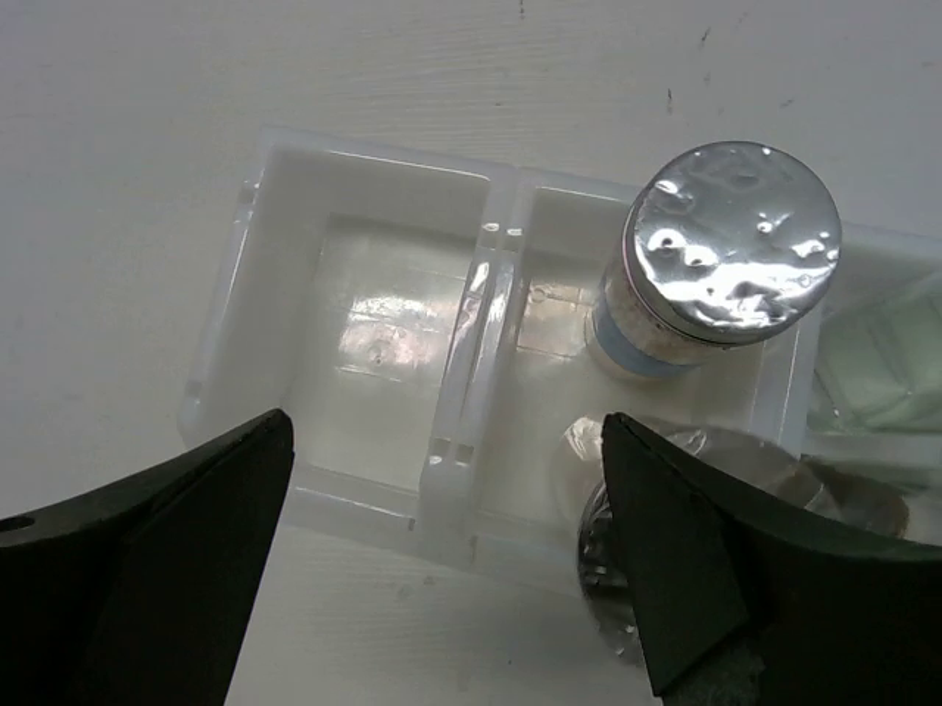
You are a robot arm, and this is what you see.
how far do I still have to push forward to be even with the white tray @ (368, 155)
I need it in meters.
Roughly 0.149 meters.

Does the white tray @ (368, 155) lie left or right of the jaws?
Left.

